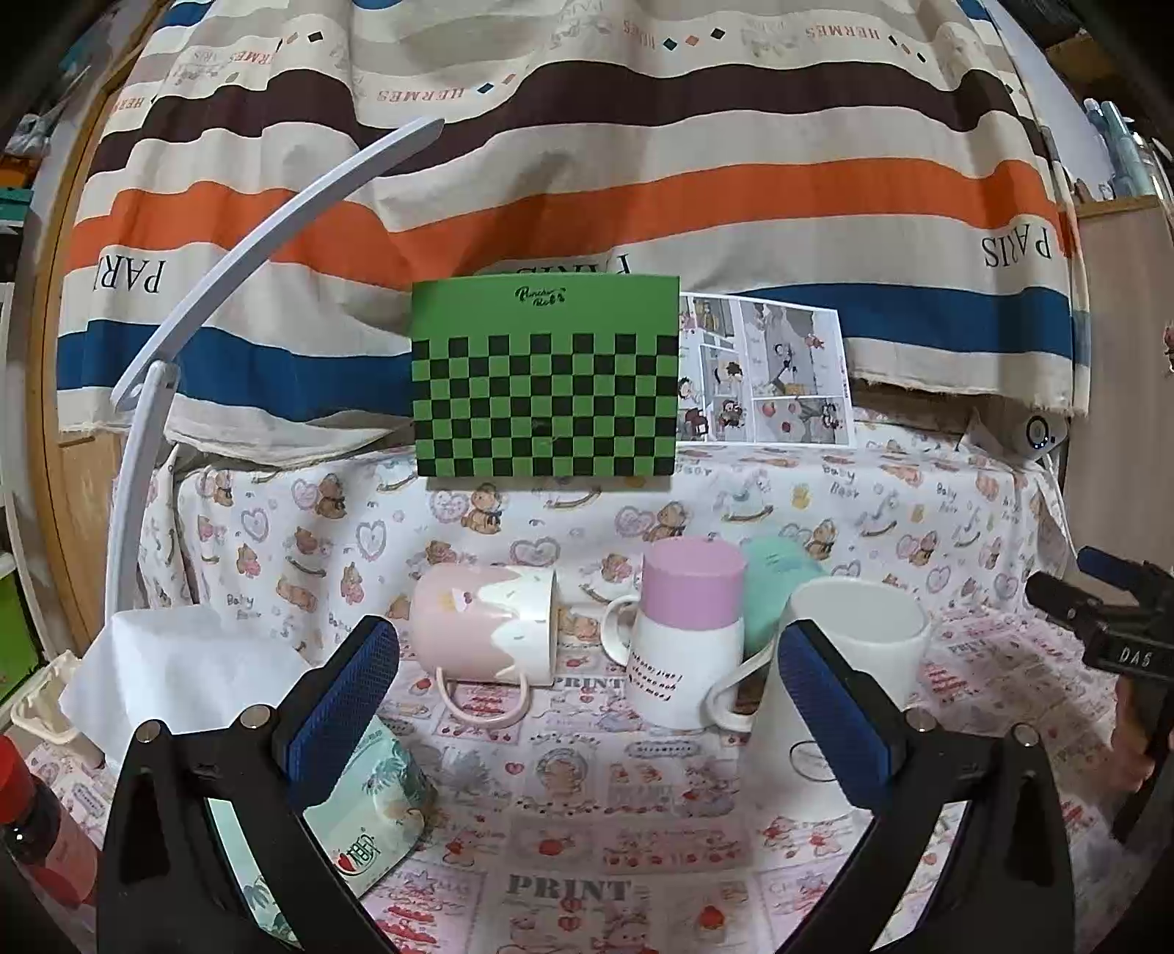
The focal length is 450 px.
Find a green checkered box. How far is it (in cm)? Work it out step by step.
Location: (547, 378)
Opposite edges: (543, 273), (545, 481)
Size in pixels = sqrt((545 - 543)^2 + (481 - 273)^2) = 208 px
Real size: about 13.4 cm
Distance from the camera = focal length * real size / size in pixels = 450 * 13.4 / 208 = 29.0 cm
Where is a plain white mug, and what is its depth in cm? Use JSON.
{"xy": [855, 646], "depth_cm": 14.8}
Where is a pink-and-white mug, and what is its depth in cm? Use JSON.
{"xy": [485, 631], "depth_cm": 26.0}
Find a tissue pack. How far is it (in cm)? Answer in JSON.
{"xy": [367, 815], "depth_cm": 13.8}
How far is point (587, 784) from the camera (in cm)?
20.6
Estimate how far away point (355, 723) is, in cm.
8.1
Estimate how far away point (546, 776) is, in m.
0.211
